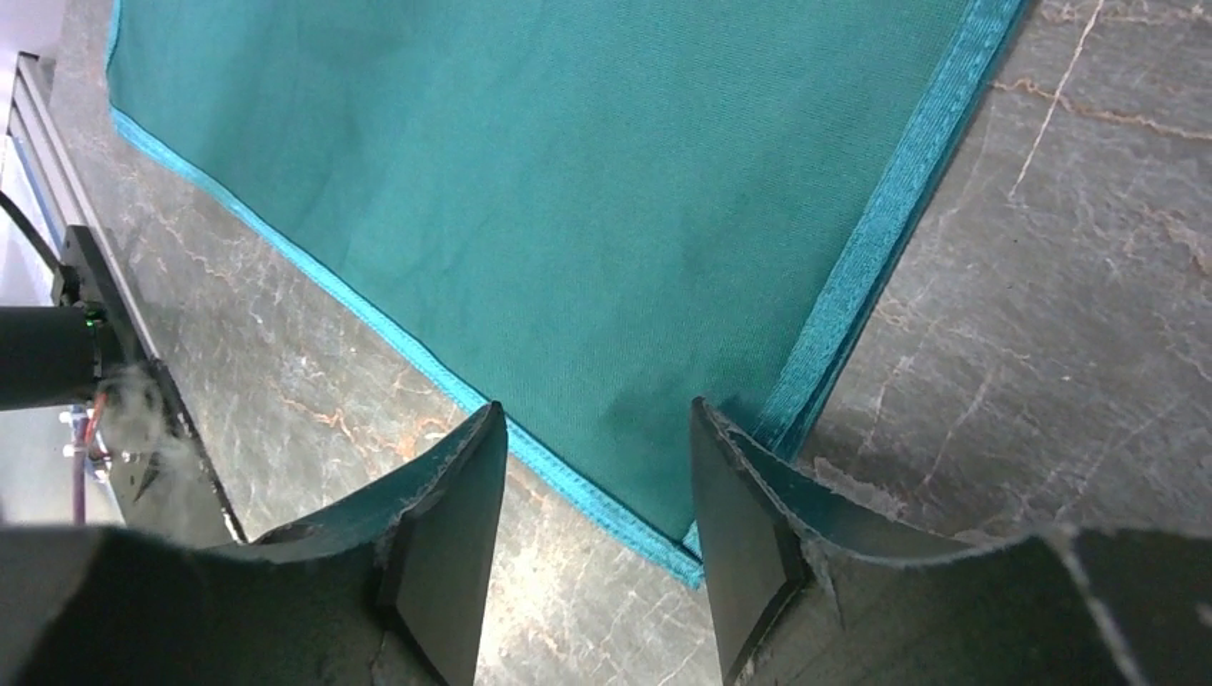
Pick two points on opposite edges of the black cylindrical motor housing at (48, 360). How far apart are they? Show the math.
Actual size ≈ 6.0 cm
Edge pixels: (48, 306), (48, 405)
Size in the image = 405 - 306 = 99 px
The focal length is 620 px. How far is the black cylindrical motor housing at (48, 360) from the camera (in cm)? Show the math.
Distance from the camera = focal length * actual size / size in the image = 620 * 6.0 / 99 = 37.6 cm
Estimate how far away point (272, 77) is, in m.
0.275
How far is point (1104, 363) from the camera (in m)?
0.110
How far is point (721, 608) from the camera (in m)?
0.109
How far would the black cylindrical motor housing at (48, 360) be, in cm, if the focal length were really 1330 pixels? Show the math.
Distance from the camera = focal length * actual size / size in the image = 1330 * 6.0 / 99 = 80.6 cm
